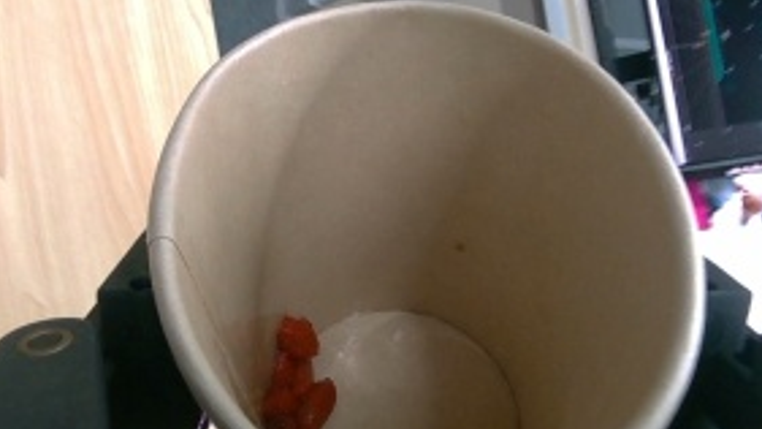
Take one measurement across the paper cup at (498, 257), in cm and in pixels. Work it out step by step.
True size ~ 6.5 cm
Endpoints: (153, 257), (698, 257)
Apparent size = 698 - 153 = 545 px
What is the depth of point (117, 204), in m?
0.364
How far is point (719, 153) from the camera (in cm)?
155.2
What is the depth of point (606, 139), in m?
0.087
